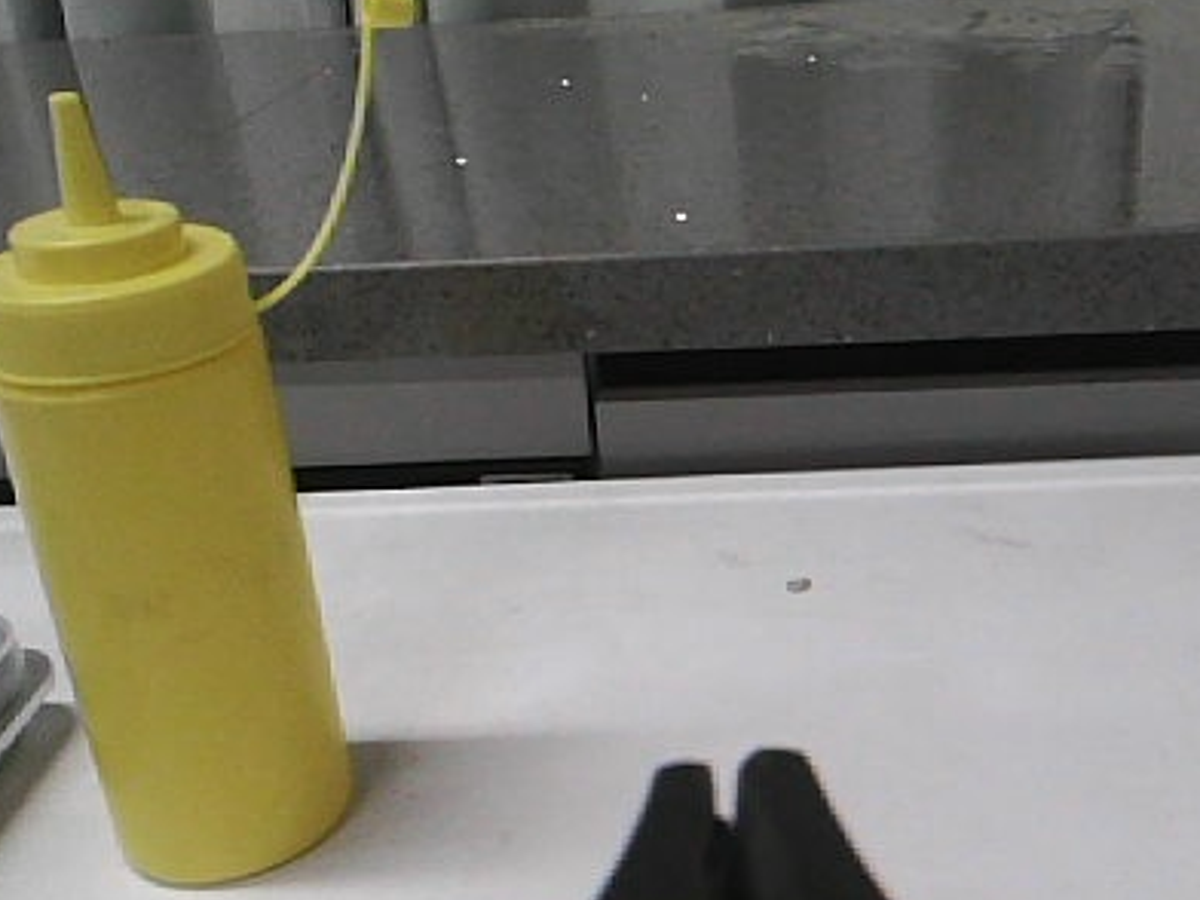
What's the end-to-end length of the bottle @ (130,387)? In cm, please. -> 20.0 centimeters
